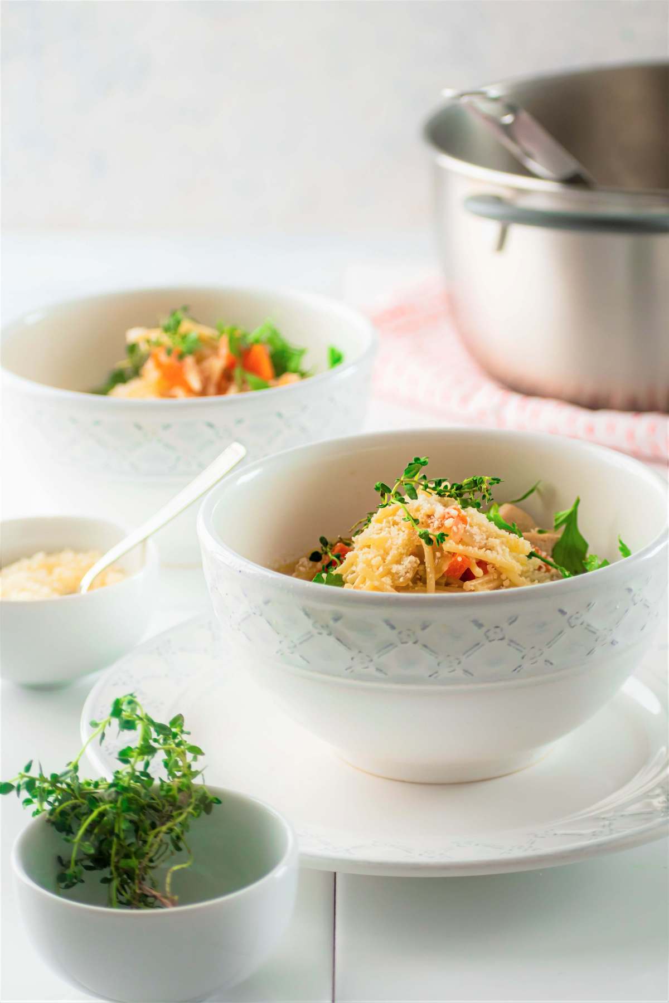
**Guess how far the white plastic spoon near <168, 511> is from the lens. Use millimetres. A rough figure will do. Reply in plain English.**
Seen from the camera, the white plastic spoon near <168, 511> lies at a depth of 647mm.

**What is the depth value of the thyme sprig near <429, 486> (millimetres)? A rough figure will do. Reply in plain English.**
The camera's distance to the thyme sprig near <429, 486> comes out to 581mm.

**Which is nearer to us in this shot, the spot at pixel <301, 314> or the spot at pixel <427, 719>? Reply in plain English.**
Out of the spot at pixel <301, 314> and the spot at pixel <427, 719>, closest to the camera is the spot at pixel <427, 719>.

**Depth to the fresh green herb leaf near <570, 541>, please. Use millimetres. A rough figure will do. Reply in plain English.**
From where the picture was taken, the fresh green herb leaf near <570, 541> is about 604mm away.

**depth of the spot at pixel <576, 540>
Use millimetres. A rough figure will do. Reply in plain English.**
The depth at the spot at pixel <576, 540> is 604mm.

**Checking: how far is the spot at pixel <240, 593> from my camera right now (millimetres)? A rough figure will do. Reply in plain English.**
Along the camera's viewing axis, the spot at pixel <240, 593> is 532mm out.

**How much is the distance from the spot at pixel <576, 540> to the white plastic spoon near <168, 511> (millimetres)? A rough figure will do. Reply in plain English.**
The Euclidean distance from the spot at pixel <576, 540> to the white plastic spoon near <168, 511> measures 145mm.

